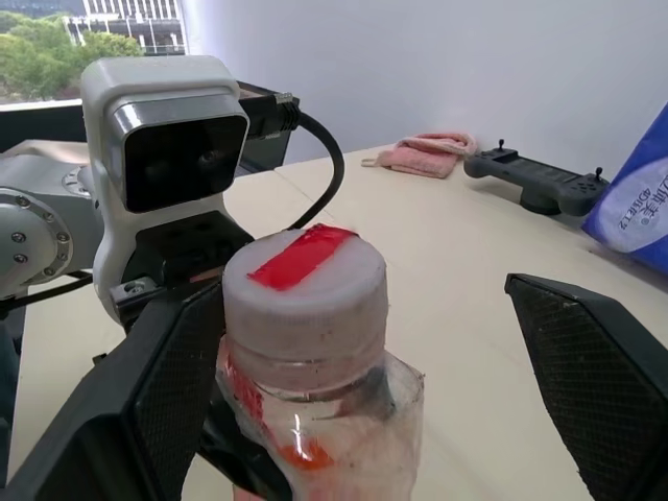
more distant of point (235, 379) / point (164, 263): point (164, 263)
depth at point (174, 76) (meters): 0.13
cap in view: Yes.
